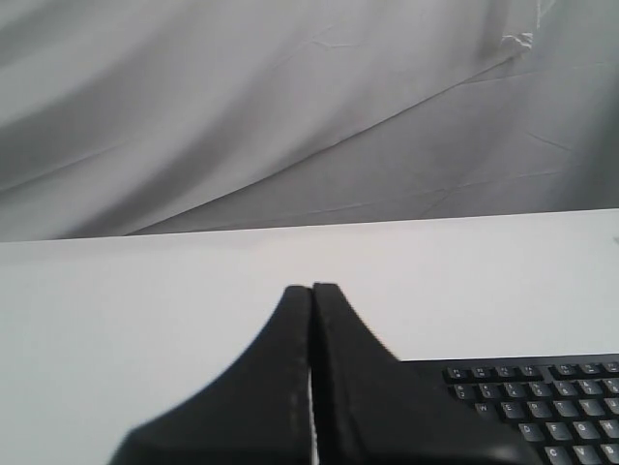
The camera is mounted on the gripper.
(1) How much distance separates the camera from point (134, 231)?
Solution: roughly 79.0 centimetres
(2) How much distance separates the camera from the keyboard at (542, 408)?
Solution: roughly 23.6 centimetres
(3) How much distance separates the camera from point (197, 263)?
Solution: roughly 43.9 centimetres
